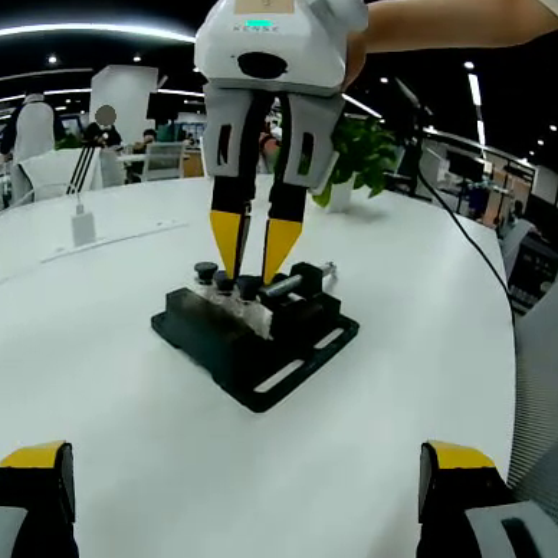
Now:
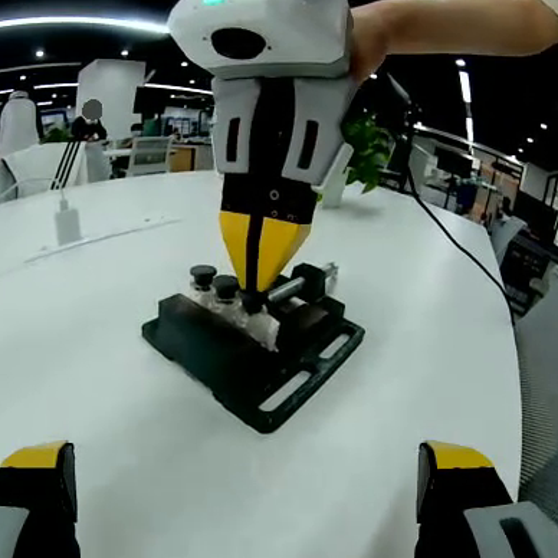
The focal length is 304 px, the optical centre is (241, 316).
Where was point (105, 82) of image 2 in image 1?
[118, 88]
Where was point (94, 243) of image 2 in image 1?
[108, 245]
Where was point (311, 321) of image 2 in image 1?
[306, 314]
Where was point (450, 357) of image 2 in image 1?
[445, 352]
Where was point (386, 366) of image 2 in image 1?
[378, 357]
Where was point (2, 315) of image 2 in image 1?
[21, 309]
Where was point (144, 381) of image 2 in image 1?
[151, 366]
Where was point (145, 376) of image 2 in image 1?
[152, 361]
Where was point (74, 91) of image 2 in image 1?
[87, 96]
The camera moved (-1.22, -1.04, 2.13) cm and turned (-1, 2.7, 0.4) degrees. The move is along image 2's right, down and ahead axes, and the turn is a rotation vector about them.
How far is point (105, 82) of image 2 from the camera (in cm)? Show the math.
Match in image 1: (118, 88)
Lens distortion: too large to triangulate
Estimated depth ~ 376.8 cm
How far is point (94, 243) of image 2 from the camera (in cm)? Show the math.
Match in image 1: (108, 245)
Lens distortion: too large to triangulate
Estimated depth ~ 40.8 cm
